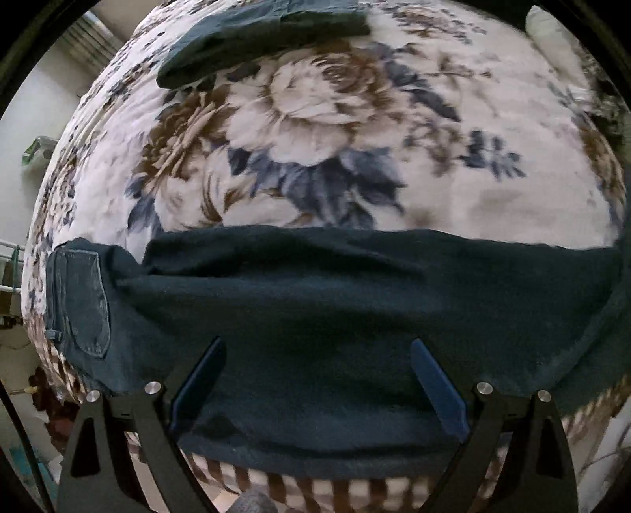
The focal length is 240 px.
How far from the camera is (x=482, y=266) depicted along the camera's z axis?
14.0 centimetres

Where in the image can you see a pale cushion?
(552, 31)

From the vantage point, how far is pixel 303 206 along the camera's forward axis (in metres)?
0.181

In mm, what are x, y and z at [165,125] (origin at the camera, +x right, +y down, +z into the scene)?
(-205, -190, 234)

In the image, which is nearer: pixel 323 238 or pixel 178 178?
pixel 323 238

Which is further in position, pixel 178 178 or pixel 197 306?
pixel 178 178

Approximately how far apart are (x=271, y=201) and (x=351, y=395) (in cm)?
15.6

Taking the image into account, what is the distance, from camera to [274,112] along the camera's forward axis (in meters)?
0.202

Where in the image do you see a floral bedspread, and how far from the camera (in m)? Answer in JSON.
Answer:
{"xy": [315, 130], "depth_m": 0.189}

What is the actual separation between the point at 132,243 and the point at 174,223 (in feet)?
0.231

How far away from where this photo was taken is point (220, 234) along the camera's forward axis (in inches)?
6.42

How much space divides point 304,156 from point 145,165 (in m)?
0.215

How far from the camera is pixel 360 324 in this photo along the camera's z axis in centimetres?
14.0

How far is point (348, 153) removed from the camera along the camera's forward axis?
0.181 meters

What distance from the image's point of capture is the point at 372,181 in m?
0.175

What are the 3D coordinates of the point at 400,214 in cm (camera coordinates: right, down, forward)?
(6.2, -3.9, 16.9)

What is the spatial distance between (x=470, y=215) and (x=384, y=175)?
7.8 centimetres

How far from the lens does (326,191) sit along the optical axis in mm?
179

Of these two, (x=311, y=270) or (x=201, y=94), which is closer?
(x=311, y=270)
